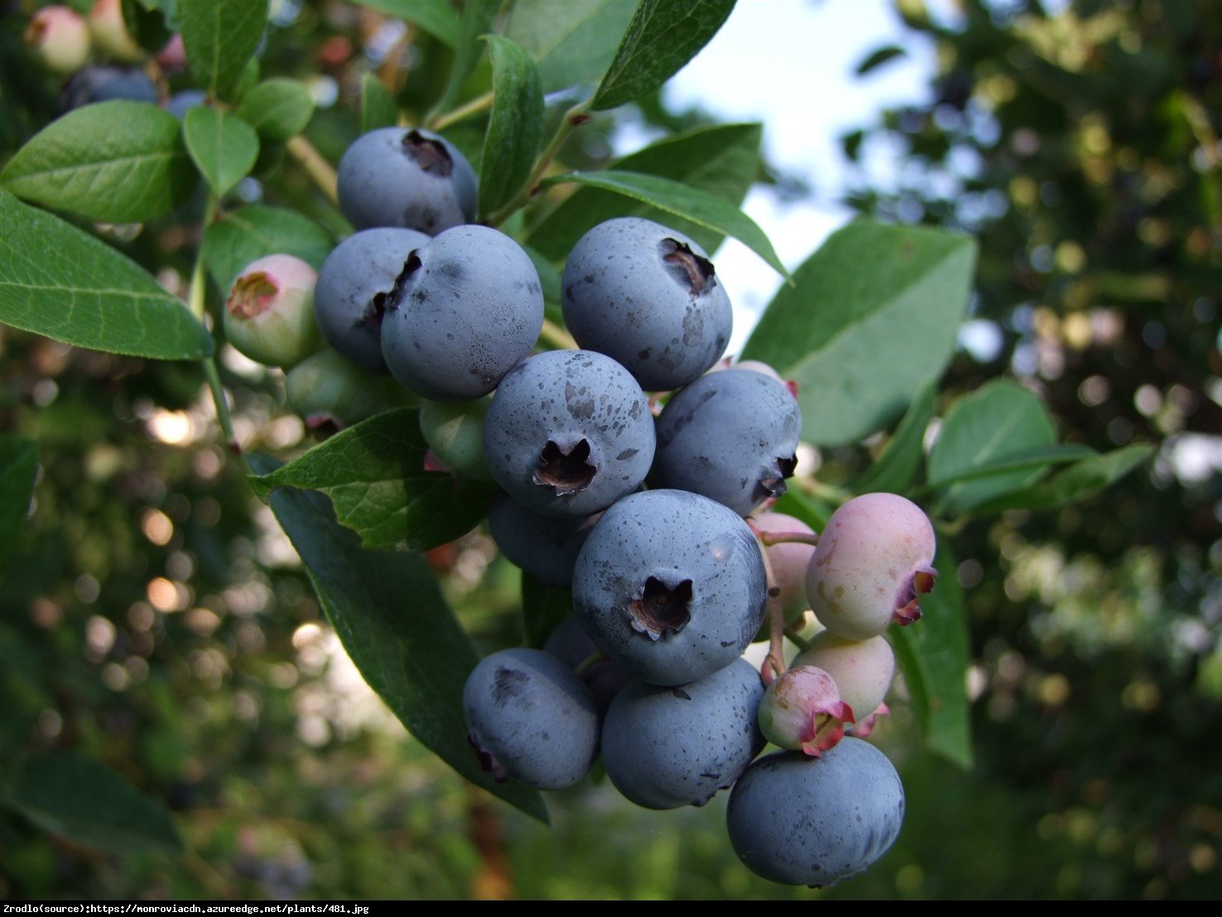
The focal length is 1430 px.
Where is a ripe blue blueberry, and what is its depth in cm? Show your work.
Position in the image: (671, 586)
Opposite edges: (615, 505), (723, 667)
Size in the image = √((723 - 615)² + (667 - 505)²) = 195 px
Physical size ≈ 1.6 cm
Distance = focal length · physical size / size in the image = 1430 · 1.6 / 195 = 11.7 cm
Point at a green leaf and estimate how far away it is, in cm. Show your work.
Position in the image: (394, 632)
Opposite edges: (262, 456), (543, 821)
Size in the image = √((543 - 262)² + (821 - 456)²) = 461 px
Physical size ≈ 4.6 cm
Distance = focal length · physical size / size in the image = 1430 · 4.6 / 461 = 14.3 cm
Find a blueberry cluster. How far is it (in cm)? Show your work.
Position in the image: (616, 506)
Opposite edges: (341, 164), (891, 842)
Size in the image = √((891 - 341)² + (842 - 164)²) = 873 px
Physical size ≈ 7.9 cm
Distance = focal length · physical size / size in the image = 1430 · 7.9 / 873 = 12.9 cm
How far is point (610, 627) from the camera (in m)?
0.120
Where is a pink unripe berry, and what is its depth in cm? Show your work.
Position in the image: (872, 567)
Opposite edges: (836, 634), (904, 499)
Size in the image = √((904 - 836)² + (634 - 499)²) = 151 px
Physical size ≈ 1.4 cm
Distance = focal length · physical size / size in the image = 1430 · 1.4 / 151 = 13.3 cm
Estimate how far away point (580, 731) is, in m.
0.131
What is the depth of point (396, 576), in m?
0.149
